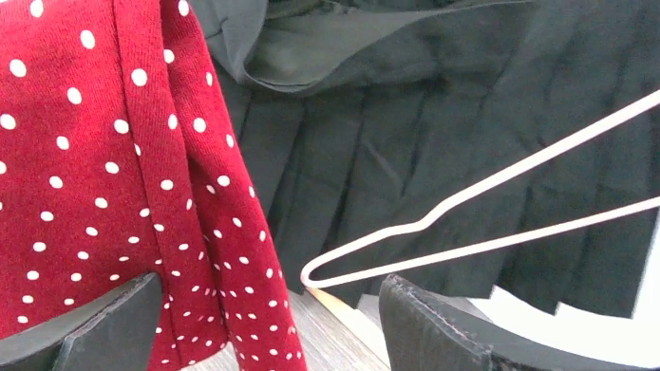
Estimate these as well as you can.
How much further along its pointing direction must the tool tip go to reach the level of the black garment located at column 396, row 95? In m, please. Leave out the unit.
0.181
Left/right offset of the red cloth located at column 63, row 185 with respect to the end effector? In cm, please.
left: 5.6
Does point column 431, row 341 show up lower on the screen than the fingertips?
yes
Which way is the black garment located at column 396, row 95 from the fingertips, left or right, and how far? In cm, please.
right: 9.0
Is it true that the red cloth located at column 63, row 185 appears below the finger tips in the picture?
no
